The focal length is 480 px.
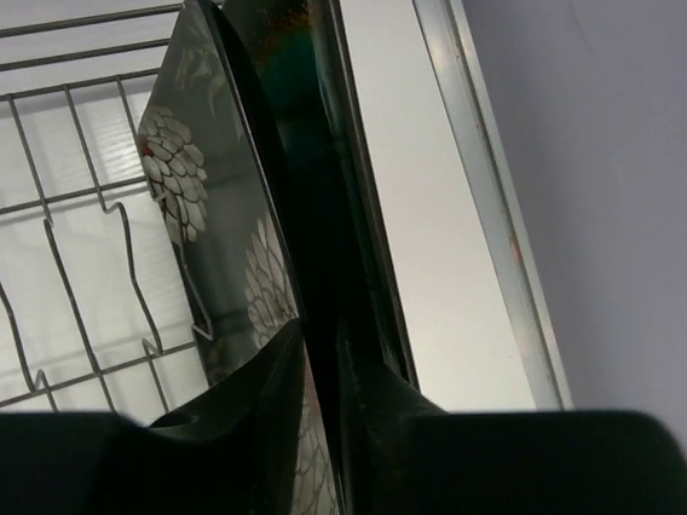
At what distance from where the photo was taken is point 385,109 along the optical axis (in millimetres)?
360

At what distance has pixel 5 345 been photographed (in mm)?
297

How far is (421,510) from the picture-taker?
29 millimetres

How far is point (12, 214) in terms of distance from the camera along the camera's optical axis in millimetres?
295

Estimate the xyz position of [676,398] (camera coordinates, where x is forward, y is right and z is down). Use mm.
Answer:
(353, 247, 105)

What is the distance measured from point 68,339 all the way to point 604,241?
38.6 centimetres

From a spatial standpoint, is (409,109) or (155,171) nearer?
(155,171)

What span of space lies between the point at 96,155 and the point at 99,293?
3.54 inches

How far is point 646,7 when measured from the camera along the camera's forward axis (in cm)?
26.7

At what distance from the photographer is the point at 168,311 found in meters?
0.323

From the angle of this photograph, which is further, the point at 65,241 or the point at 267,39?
the point at 65,241

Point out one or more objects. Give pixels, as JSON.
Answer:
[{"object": "dark square plate", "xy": [220, 201]}]

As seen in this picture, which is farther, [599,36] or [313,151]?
[599,36]

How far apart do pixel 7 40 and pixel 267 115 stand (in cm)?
26.5

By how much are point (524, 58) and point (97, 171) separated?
31.7cm

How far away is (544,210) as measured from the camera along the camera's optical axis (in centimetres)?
40.4

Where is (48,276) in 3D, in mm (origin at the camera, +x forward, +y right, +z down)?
(302, -189, 12)

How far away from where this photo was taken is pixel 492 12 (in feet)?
1.232
